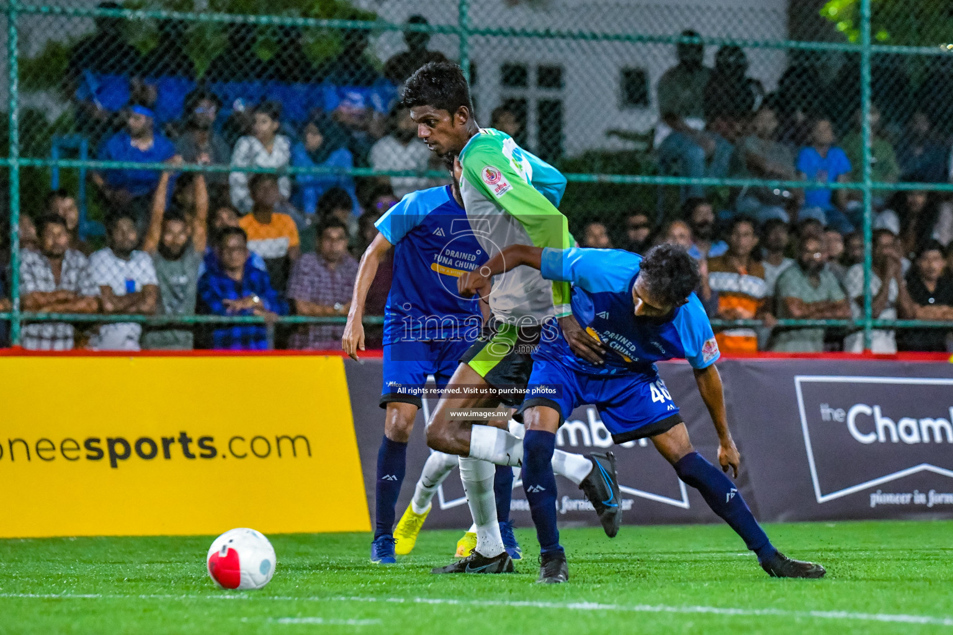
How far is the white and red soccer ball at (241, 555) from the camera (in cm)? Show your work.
Edge pixels: (206, 559), (276, 559)
True size ≈ 28.1 cm
Size in the image = 276 − 206 = 70 px
Focal length ≈ 2380 px
Distance from the camera = focal length × true size / size in the image = 2380 × 28.1 / 70 = 955.4 cm
